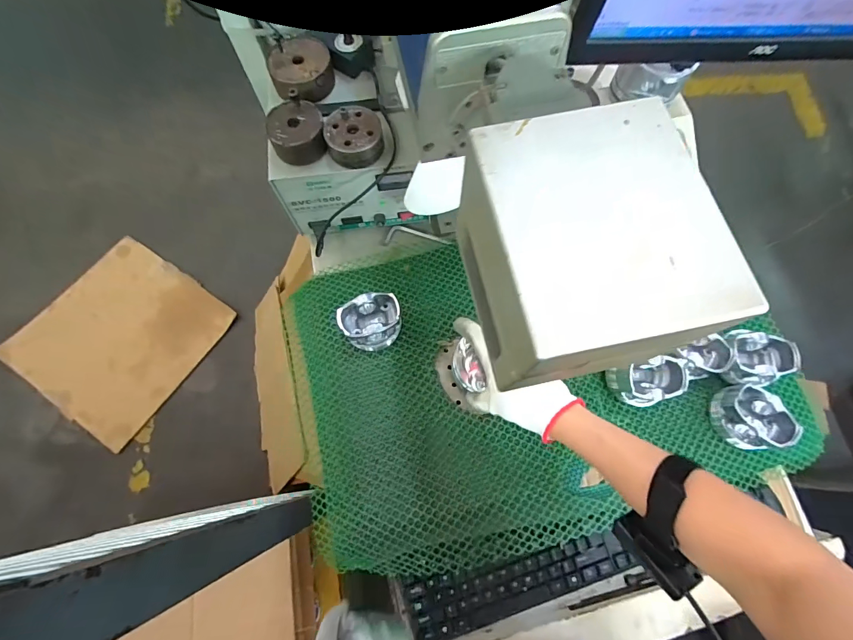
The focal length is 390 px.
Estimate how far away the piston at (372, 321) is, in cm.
54.6
